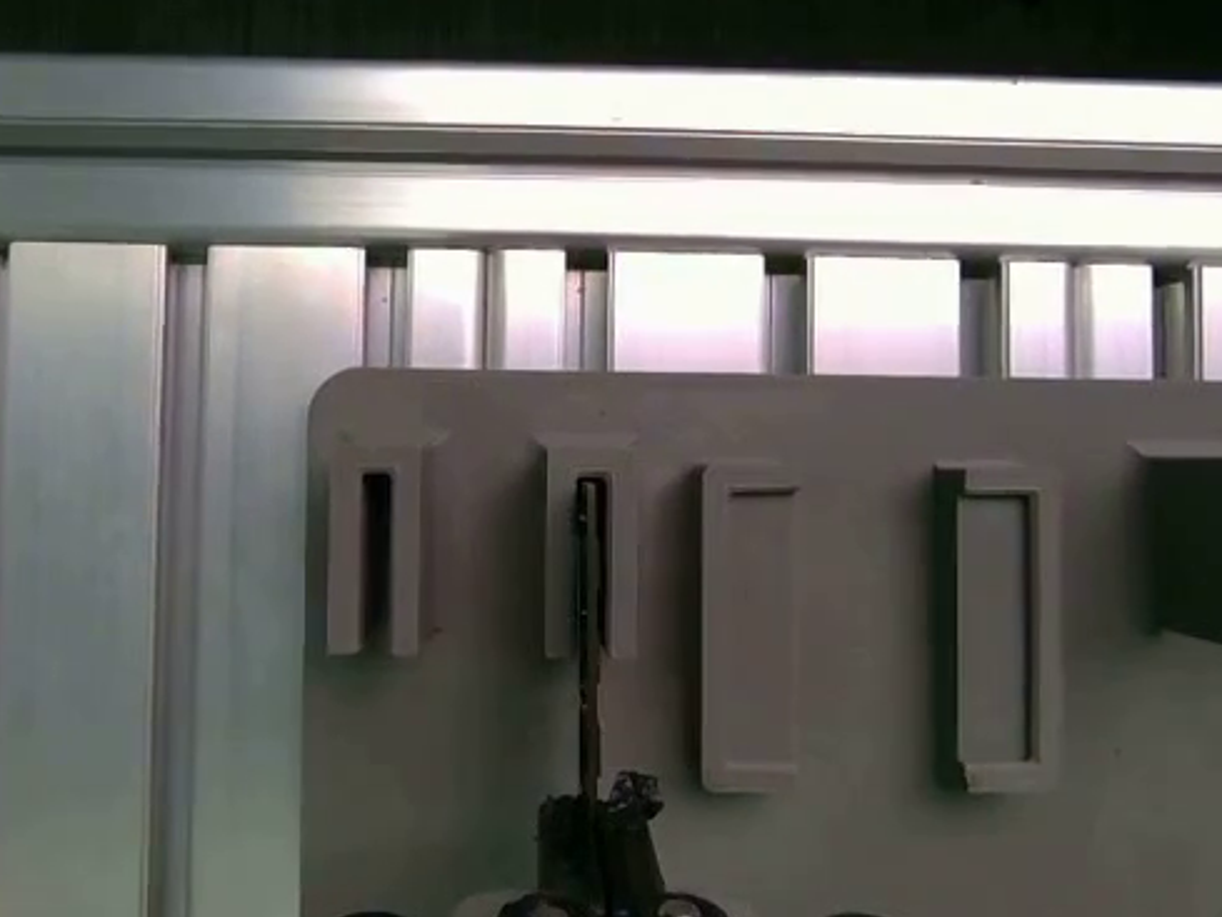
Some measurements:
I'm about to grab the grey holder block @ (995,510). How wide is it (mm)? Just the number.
20

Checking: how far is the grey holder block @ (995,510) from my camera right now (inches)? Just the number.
7.1

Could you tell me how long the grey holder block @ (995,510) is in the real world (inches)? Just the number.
2.3

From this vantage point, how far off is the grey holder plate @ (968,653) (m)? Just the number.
0.179

